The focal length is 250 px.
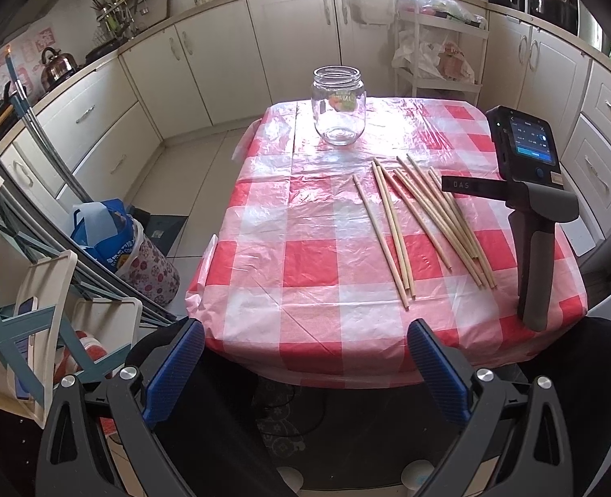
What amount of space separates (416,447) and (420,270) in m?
0.537

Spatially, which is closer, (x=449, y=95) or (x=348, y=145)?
(x=348, y=145)

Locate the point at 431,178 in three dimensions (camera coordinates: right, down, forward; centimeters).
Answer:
(18.0, -10.1, 31.5)

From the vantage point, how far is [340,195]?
312 millimetres

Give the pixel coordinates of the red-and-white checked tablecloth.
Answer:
(306, 271)

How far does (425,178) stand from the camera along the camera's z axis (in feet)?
1.016

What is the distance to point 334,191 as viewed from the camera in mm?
317

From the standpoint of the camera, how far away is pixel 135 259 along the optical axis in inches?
22.24

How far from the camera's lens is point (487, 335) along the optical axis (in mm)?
185

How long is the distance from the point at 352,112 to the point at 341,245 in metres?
0.207

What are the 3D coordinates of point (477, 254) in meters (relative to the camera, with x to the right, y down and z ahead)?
(0.196, 0.006, 0.235)

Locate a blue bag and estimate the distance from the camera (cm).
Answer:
(112,238), 48.5 cm

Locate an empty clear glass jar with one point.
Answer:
(339, 104)

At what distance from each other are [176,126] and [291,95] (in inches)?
28.39

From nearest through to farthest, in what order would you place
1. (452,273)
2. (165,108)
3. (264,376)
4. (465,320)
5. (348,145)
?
1. (465,320)
2. (452,273)
3. (264,376)
4. (348,145)
5. (165,108)

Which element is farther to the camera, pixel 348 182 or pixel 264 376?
pixel 348 182

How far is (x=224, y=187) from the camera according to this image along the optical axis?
1025 millimetres

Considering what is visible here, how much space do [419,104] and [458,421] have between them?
564mm

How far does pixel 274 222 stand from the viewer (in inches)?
11.61

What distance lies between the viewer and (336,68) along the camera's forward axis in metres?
0.306
